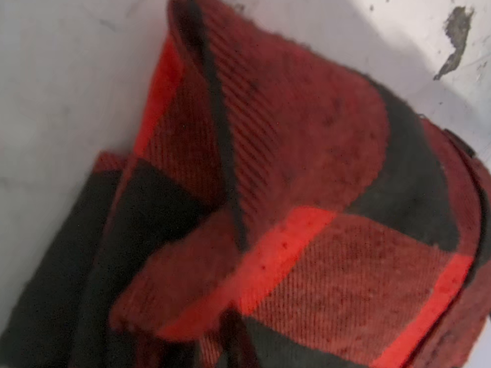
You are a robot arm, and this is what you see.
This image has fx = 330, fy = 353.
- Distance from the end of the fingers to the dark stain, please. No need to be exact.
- 6 inches
